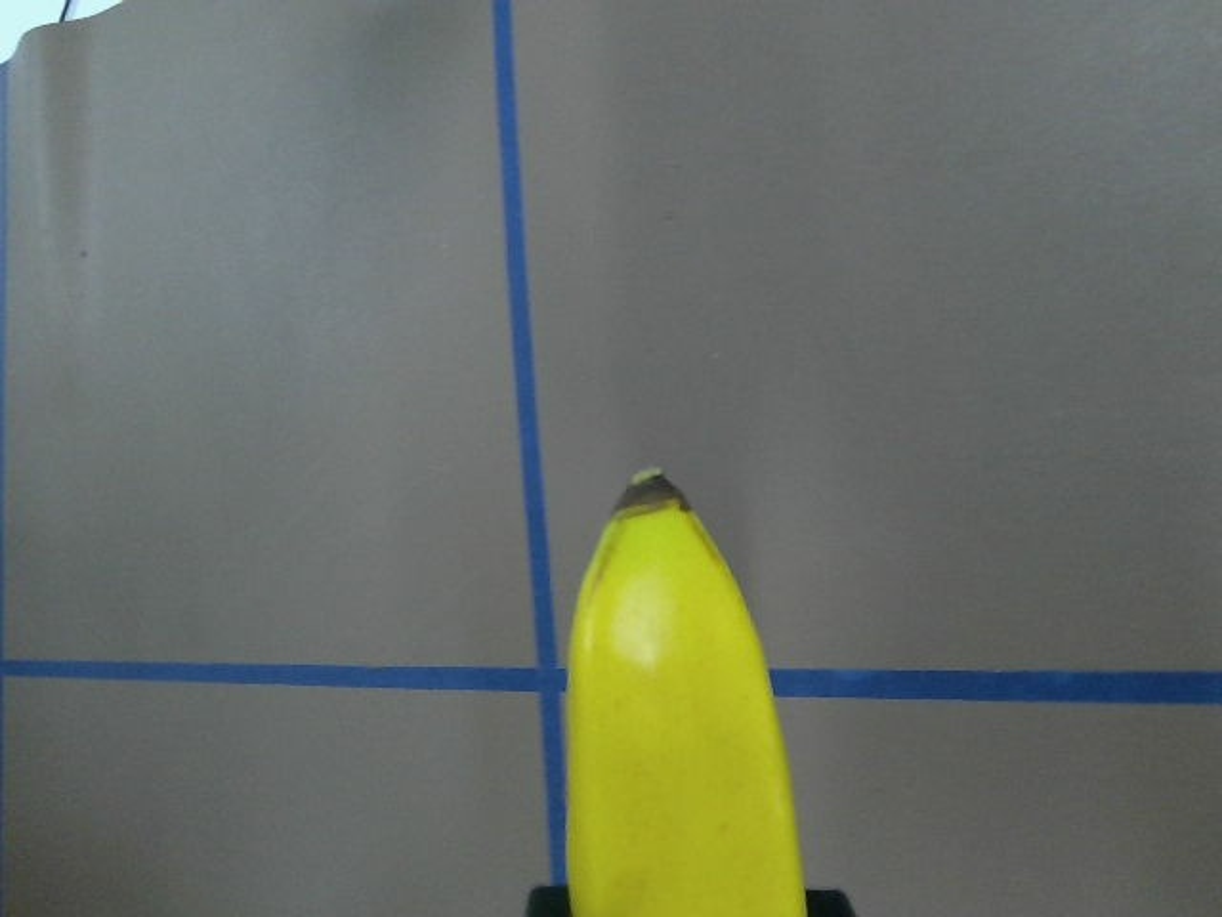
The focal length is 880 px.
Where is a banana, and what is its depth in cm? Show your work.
Pixel: (680, 793)
Edges: (568, 693), (770, 693)
Apparent size = 770 − 568 = 202 px
True size ≈ 3.4 cm
Distance from the camera = focal length × true size ÷ apparent size = 880 × 3.4 ÷ 202 = 14.8 cm
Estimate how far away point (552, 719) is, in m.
0.368
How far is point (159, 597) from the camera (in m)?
0.483
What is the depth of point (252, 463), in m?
0.457
